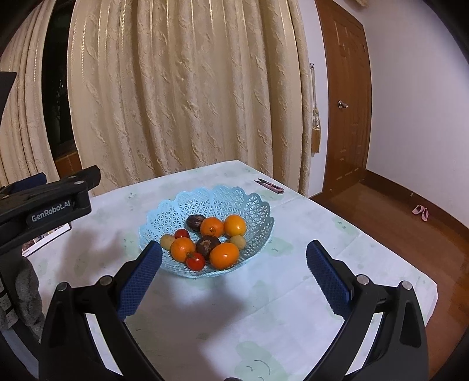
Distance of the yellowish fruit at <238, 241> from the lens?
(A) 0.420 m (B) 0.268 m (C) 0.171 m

B

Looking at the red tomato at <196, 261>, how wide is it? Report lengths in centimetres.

2.6 cm

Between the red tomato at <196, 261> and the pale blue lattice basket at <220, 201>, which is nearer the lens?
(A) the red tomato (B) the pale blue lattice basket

A

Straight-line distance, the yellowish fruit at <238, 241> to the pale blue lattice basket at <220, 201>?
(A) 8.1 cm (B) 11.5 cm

B

